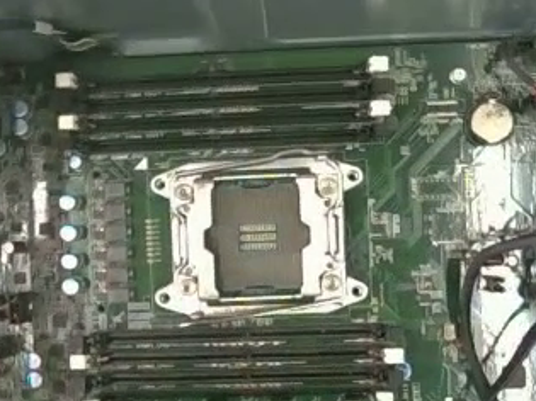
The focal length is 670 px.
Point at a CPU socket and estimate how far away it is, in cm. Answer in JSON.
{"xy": [257, 223], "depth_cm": 32.6}
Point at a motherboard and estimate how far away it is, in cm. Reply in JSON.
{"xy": [198, 254], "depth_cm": 32.2}
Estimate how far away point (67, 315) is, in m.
0.334
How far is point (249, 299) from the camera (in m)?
0.323
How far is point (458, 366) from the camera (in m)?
0.323
